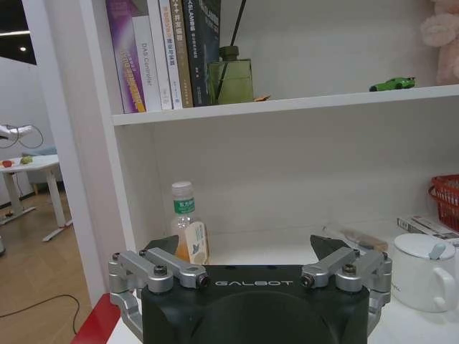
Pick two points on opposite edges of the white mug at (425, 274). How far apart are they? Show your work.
Real size ≈ 12.2 cm
Endpoints: (425, 234), (425, 311)
Size in the image = 311 - 234 = 77 px
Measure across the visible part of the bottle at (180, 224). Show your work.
Real size ≈ 5.8 cm
Endpoints: (170, 226), (199, 221)
Size in the image = √((199 - 170)² + (226 - 221)²) = 29 px
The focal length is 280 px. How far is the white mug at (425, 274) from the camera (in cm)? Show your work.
Distance from the camera = focal length × real size / size in the image = 280 × 12.2 / 77 = 44.4 cm
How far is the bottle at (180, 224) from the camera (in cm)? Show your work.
Distance from the camera = focal length × real size / size in the image = 280 × 5.8 / 29 = 56.0 cm
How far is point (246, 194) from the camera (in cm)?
76.8
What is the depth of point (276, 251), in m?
0.669
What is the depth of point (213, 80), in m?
0.583
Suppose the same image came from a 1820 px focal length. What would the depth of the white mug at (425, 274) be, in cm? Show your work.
Distance from the camera = focal length × real size / size in the image = 1820 × 12.2 / 77 = 288.4 cm
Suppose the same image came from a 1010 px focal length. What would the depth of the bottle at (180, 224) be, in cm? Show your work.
Distance from the camera = focal length × real size / size in the image = 1010 × 5.8 / 29 = 202.0 cm
